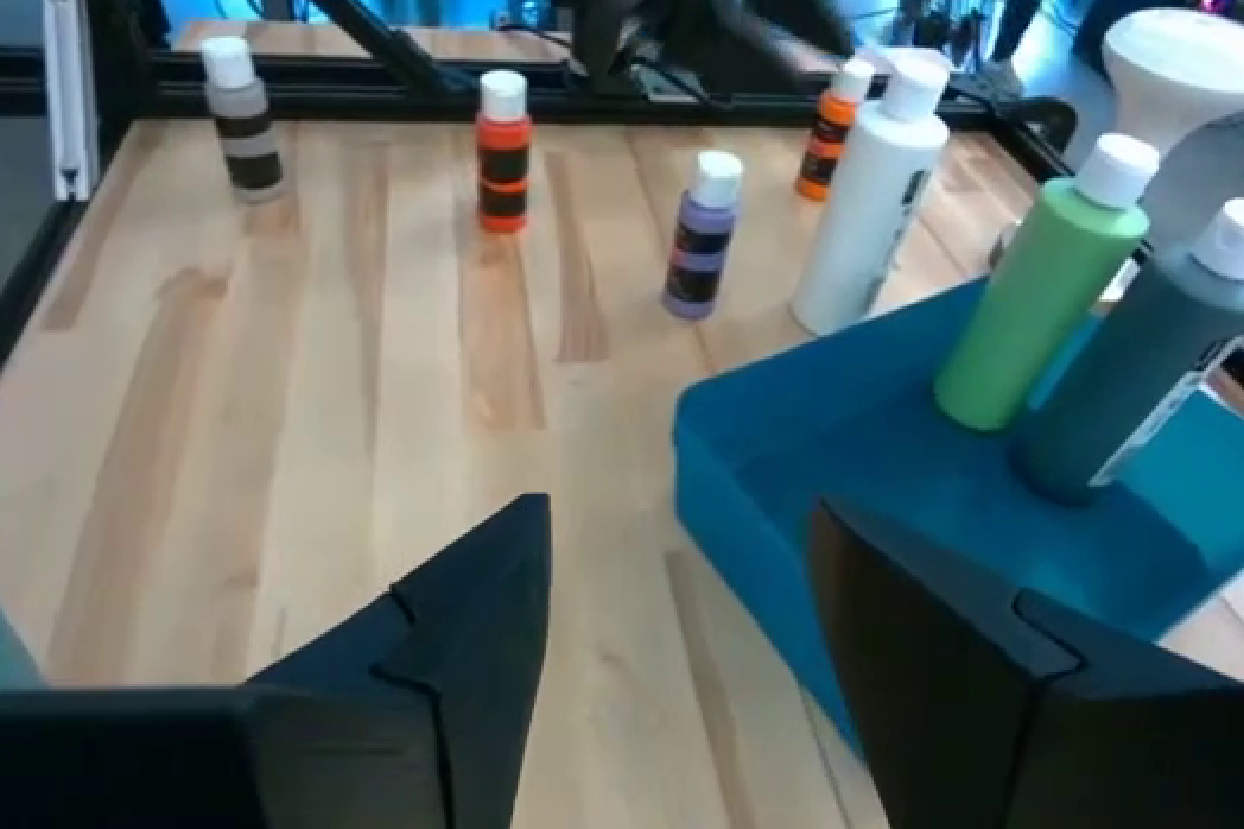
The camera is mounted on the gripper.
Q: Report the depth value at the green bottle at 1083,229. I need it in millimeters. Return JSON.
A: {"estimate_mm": 344}
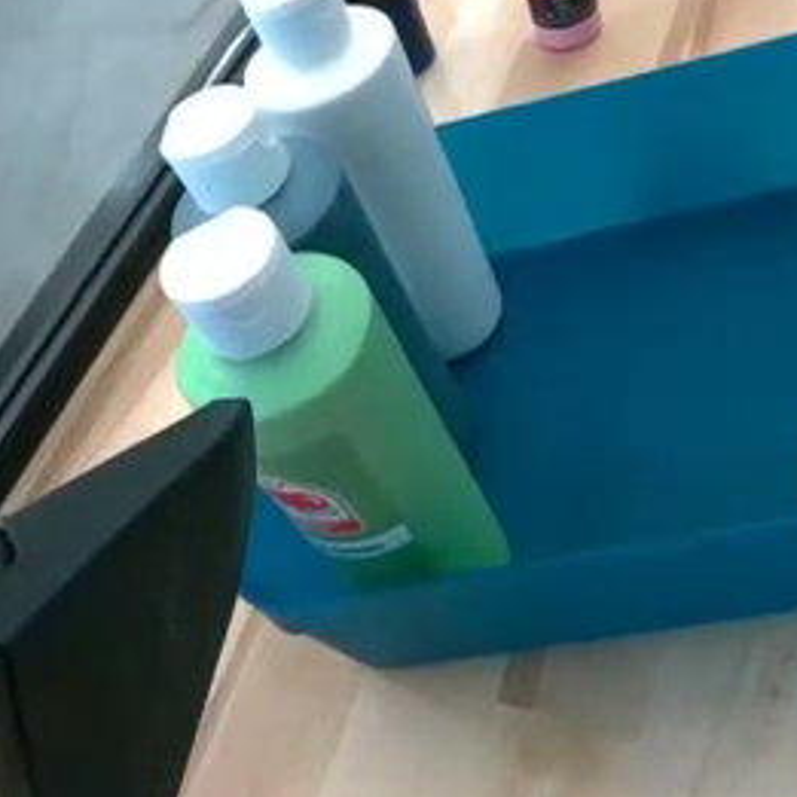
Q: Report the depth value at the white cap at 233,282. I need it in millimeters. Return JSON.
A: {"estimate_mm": 206}
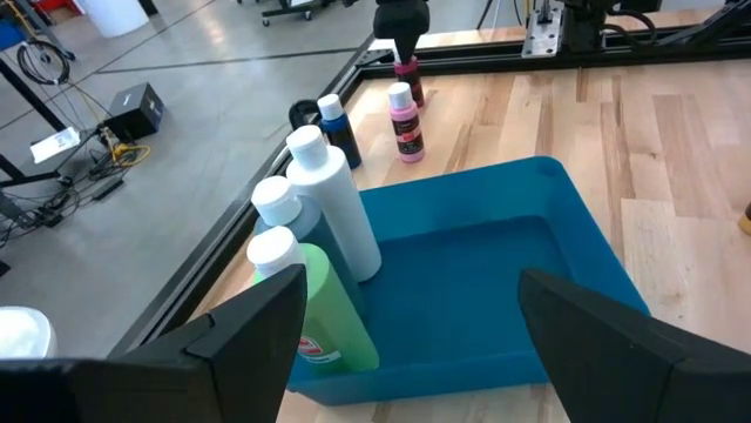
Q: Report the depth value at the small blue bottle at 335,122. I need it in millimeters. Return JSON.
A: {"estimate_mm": 476}
